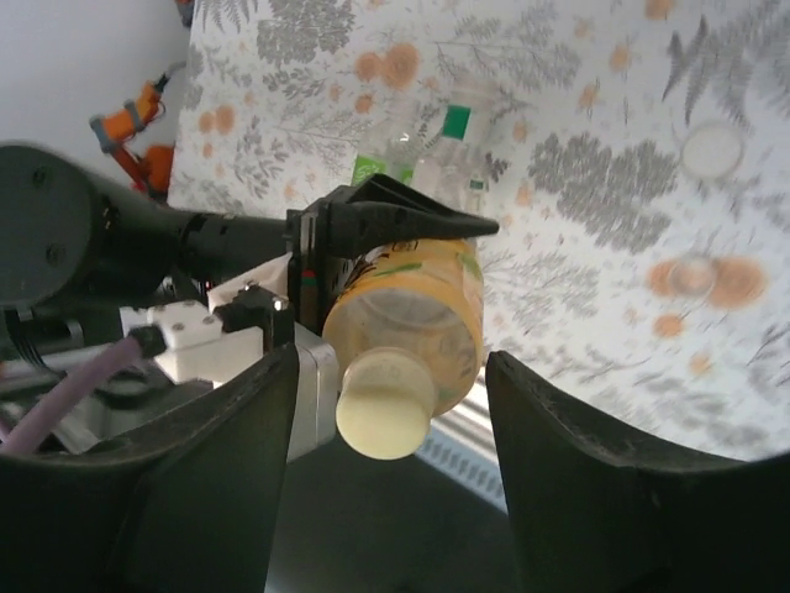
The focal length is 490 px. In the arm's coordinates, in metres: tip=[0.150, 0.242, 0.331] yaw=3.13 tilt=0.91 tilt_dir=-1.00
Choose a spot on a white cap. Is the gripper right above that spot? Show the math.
White cap: at (388, 400)
Where the gripper would land: (402, 353)
Offset right in the image ≈ 0.000 m
Offset up in the image ≈ -0.013 m
Image right, in the arm's axes = (cos(yaw), sin(yaw)) = (cos(3.13), sin(3.13)) = (-1.000, 0.012)
Image up, in the arm's axes = (-sin(yaw), cos(yaw)) = (-0.012, -1.000)
Move = offset right × image right + offset up × image up = 0.000 × (-1.000, 0.012) + (-0.013) × (-0.012, -1.000) = (0.000, 0.013) m
Goal = tip + move = (0.150, 0.242) + (0.000, 0.013) = (0.150, 0.255) m
Length of the move = √(0.000² + 0.013²) = 0.013 m
Lined up (within 0.02 m)? 0.013 < 0.02, so yes
